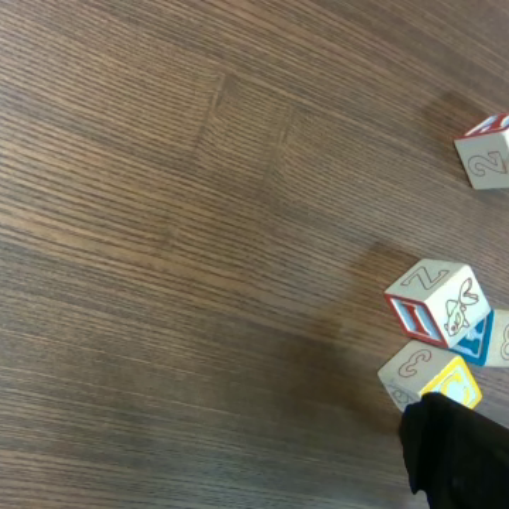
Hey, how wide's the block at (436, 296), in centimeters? 4.3 centimeters.
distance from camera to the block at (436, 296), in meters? 0.211 meters.
